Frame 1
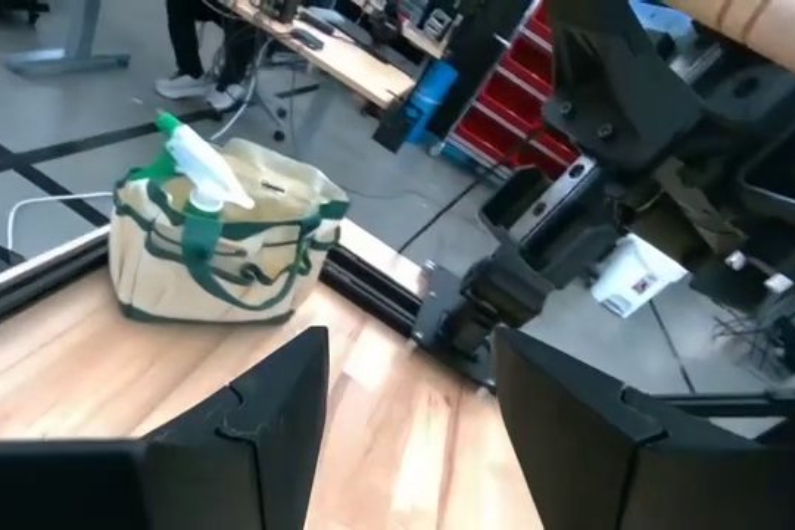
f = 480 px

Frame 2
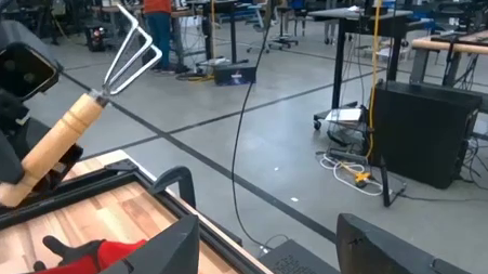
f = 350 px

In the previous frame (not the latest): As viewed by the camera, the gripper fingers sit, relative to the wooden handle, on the left.
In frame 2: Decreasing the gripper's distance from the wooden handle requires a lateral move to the left.
